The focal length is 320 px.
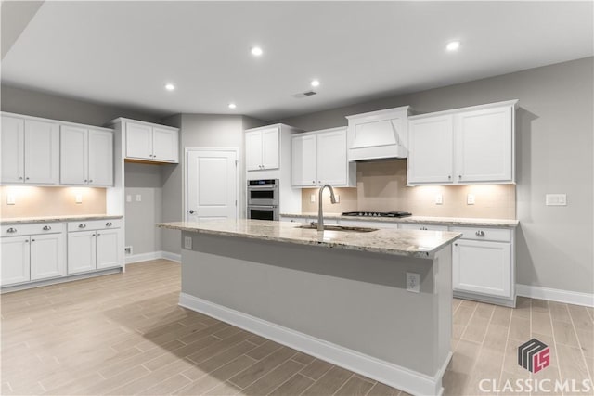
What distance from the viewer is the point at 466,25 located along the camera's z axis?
2.76m

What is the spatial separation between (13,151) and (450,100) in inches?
226

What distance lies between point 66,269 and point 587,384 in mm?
5524

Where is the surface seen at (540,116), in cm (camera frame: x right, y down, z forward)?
(281, -94, 366)

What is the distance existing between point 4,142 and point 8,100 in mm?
703

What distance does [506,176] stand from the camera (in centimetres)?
357

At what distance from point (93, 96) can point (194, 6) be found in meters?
3.19

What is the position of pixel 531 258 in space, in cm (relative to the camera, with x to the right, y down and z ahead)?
(275, 71, 373)

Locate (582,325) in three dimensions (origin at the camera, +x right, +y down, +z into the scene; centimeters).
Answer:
(261, 116, 290)

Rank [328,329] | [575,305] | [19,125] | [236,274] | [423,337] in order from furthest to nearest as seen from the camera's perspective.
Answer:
1. [19,125]
2. [575,305]
3. [236,274]
4. [328,329]
5. [423,337]

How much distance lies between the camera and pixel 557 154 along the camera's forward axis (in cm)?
358

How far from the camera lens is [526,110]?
147 inches

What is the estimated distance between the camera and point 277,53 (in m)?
3.32

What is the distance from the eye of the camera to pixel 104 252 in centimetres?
475

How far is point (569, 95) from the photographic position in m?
3.52

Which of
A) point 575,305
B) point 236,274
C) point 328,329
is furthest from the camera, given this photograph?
point 575,305

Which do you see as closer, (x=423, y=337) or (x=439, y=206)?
(x=423, y=337)

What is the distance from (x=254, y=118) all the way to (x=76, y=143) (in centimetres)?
290

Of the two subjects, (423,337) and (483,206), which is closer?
(423,337)

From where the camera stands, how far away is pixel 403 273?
196 cm

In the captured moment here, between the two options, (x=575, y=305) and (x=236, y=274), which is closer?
(x=236, y=274)

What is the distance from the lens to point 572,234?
351 cm

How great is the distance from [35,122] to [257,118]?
3346 millimetres
